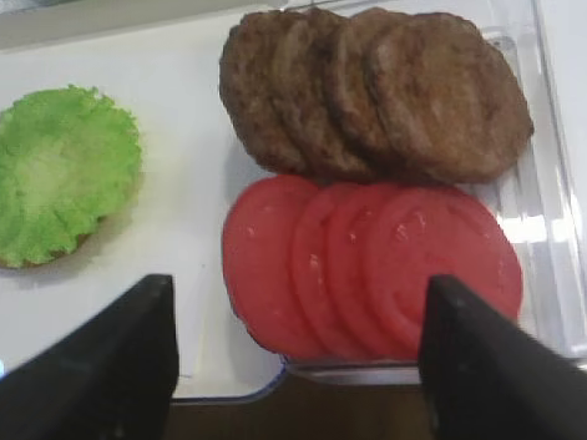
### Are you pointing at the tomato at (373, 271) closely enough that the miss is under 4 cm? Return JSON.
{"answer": false}

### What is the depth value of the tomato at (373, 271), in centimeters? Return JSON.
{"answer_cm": 27.3}

